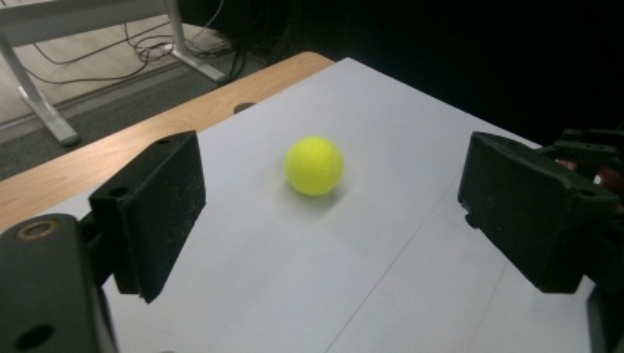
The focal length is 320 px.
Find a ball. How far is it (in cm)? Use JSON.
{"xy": [314, 166], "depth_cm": 33.6}
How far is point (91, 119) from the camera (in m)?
1.46
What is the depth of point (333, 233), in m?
0.34
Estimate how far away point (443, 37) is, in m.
1.15
